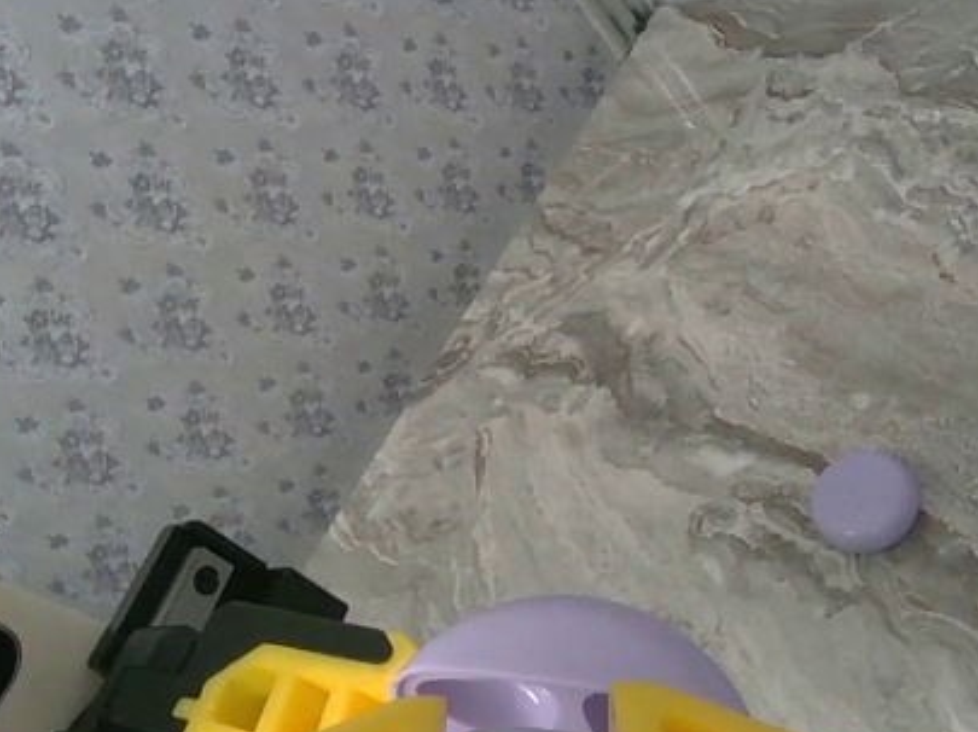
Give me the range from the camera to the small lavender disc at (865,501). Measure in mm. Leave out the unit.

434

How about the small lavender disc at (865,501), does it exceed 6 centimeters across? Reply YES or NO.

NO

